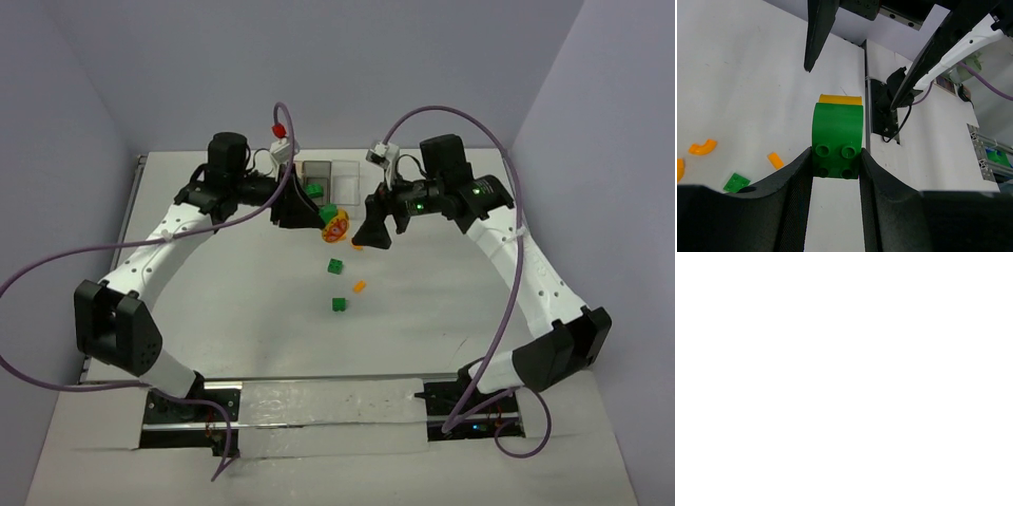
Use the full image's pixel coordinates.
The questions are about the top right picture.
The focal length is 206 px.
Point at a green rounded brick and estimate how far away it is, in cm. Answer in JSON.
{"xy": [837, 135], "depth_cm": 12.8}
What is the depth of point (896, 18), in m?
0.20
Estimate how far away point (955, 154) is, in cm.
73.0
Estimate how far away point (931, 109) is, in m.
0.78
